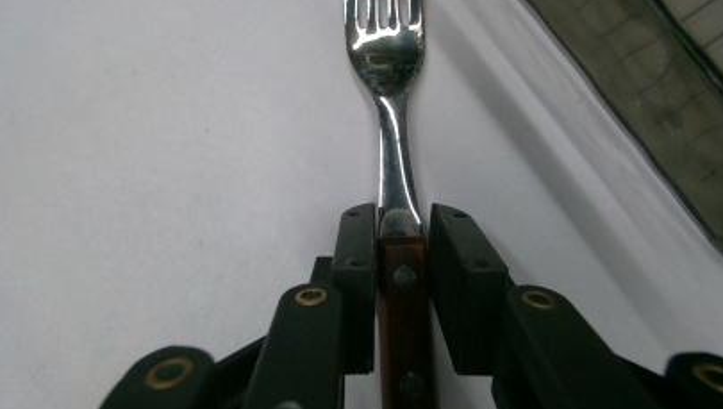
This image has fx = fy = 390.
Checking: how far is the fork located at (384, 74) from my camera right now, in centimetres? Approx. 11.5 cm.
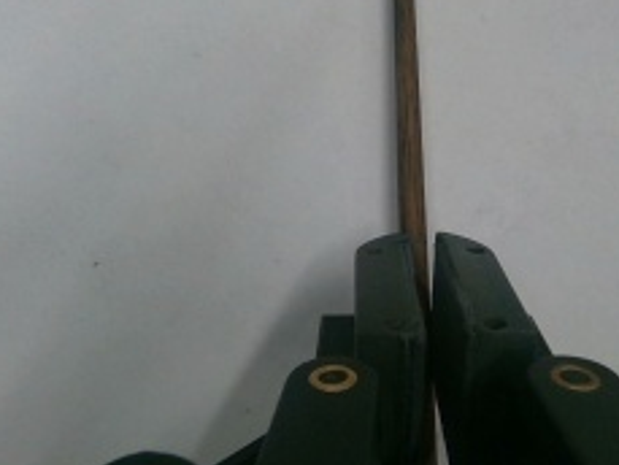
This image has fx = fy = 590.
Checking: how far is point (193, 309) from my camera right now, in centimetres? Approx. 11.2 cm.
